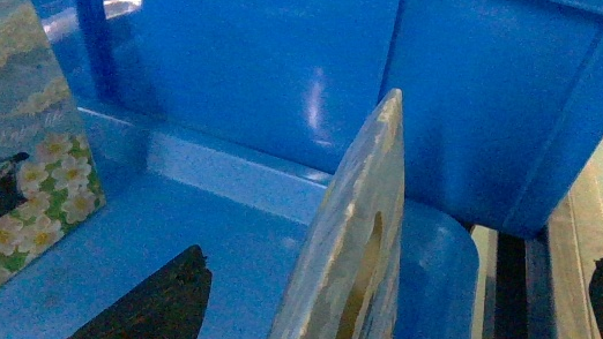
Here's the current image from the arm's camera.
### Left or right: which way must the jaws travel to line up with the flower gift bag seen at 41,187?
left

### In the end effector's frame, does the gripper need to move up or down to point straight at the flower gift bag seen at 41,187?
down

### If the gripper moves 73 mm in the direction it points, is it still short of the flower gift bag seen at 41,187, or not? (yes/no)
yes

